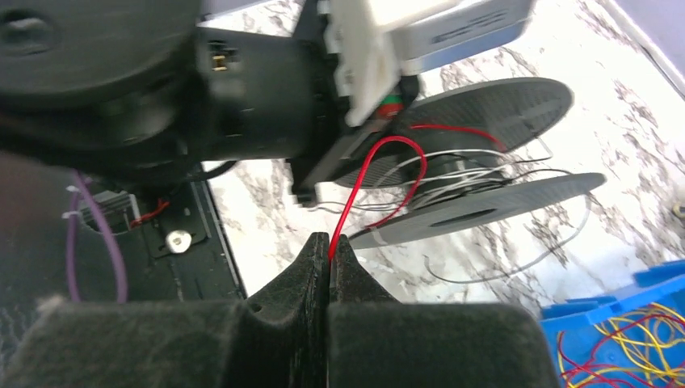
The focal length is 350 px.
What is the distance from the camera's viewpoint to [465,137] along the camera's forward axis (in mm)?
250

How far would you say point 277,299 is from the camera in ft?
0.257

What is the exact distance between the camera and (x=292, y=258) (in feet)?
1.411

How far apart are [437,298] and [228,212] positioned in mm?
281

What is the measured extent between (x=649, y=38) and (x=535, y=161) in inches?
12.79

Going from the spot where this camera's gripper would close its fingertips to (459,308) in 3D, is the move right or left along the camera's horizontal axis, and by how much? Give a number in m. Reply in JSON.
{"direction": "right", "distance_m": 0.016}

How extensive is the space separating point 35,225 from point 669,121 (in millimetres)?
884

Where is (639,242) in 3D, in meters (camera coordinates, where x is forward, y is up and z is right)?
(0.454, -0.060, 0.387)

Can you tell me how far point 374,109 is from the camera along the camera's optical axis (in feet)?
0.423

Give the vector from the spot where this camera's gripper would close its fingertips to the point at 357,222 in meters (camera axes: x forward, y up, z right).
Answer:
(0.297, -0.015, 0.022)

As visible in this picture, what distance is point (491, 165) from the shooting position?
0.820 feet

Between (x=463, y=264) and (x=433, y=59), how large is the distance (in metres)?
0.368

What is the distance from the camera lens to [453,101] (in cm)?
21.1

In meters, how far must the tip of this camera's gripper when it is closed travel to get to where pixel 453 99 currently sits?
0.120

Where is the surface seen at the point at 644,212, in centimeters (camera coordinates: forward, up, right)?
(46.8, -2.2, 40.5)

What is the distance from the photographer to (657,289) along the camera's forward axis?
32.3 cm

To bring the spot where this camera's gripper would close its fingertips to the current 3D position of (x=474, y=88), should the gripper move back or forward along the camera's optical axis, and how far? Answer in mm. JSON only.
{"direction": "forward", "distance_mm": 54}

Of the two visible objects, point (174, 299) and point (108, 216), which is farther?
point (108, 216)

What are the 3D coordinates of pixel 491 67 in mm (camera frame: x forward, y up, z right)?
(537, 198, 227)

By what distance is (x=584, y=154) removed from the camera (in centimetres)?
49.4

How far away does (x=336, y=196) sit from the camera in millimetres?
458

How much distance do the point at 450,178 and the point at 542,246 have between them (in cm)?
28.4

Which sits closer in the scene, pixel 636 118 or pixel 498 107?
pixel 498 107

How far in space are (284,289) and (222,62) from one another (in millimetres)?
93

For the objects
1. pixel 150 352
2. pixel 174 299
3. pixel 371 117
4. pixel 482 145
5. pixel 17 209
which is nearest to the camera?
pixel 150 352

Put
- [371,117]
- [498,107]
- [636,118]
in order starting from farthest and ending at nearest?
[636,118]
[498,107]
[371,117]

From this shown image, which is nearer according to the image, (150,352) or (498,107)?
(150,352)
